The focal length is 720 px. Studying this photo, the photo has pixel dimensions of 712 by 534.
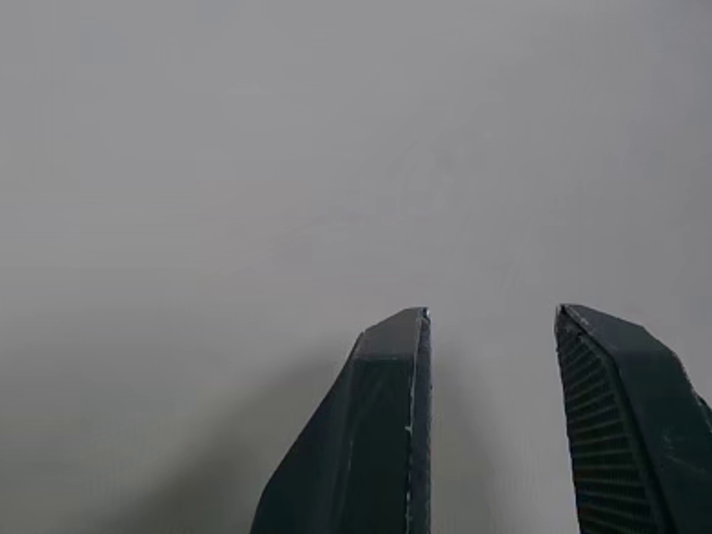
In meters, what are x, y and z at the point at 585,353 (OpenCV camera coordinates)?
(0.026, 0.010, 0.080)

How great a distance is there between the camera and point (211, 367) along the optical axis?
0.384 feet

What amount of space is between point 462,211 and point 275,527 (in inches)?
4.00

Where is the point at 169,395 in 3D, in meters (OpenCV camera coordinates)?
(-0.028, 0.020, 0.113)

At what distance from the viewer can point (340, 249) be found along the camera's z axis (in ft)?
0.46

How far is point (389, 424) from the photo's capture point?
0.07m

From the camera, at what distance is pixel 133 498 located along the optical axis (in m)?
0.10

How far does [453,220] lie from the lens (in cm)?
15.1

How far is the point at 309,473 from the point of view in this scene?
0.218 ft

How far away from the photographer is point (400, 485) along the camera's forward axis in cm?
6.3

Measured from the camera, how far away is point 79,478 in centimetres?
10.2

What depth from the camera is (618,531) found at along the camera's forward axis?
6.7cm

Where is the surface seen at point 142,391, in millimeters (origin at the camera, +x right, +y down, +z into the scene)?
(-32, 19, 113)

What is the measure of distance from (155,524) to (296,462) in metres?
0.04
